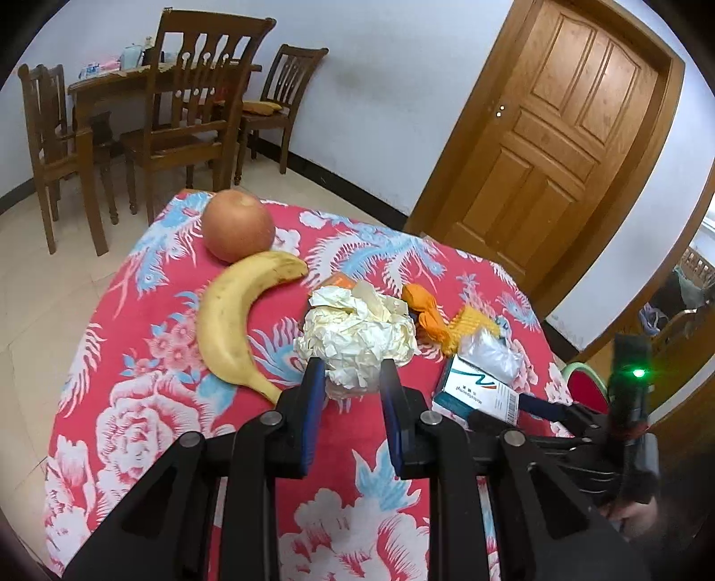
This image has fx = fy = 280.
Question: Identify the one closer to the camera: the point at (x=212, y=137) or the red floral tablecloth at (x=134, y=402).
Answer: The red floral tablecloth at (x=134, y=402).

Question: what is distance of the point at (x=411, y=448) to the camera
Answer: 0.069 m.

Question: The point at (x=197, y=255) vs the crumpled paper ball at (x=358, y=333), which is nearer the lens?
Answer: The crumpled paper ball at (x=358, y=333).

